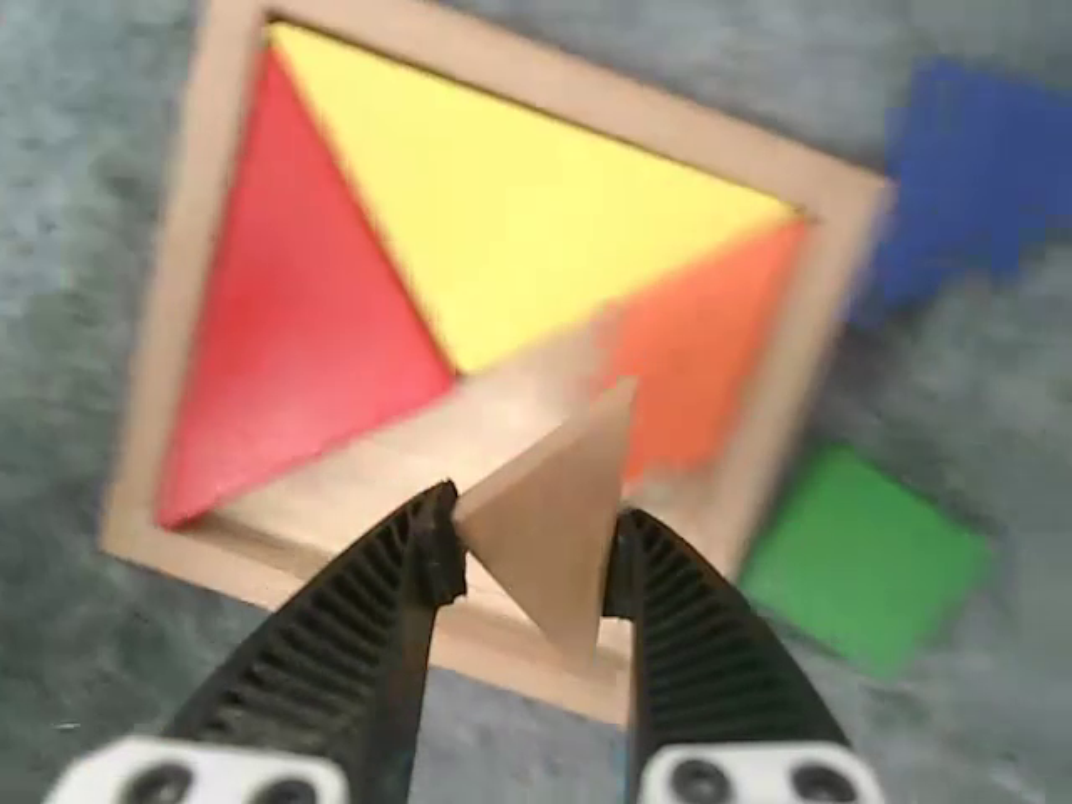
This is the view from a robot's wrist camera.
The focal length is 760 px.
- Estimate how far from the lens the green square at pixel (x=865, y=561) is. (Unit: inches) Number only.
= 6.3
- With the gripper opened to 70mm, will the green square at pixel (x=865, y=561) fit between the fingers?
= Yes.
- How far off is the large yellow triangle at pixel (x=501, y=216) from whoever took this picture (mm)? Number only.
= 144
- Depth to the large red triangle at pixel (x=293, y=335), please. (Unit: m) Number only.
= 0.153
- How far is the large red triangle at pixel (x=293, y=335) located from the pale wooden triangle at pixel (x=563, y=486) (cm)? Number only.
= 7.2
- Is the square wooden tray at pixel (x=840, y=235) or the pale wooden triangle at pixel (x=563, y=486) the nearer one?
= pale wooden triangle
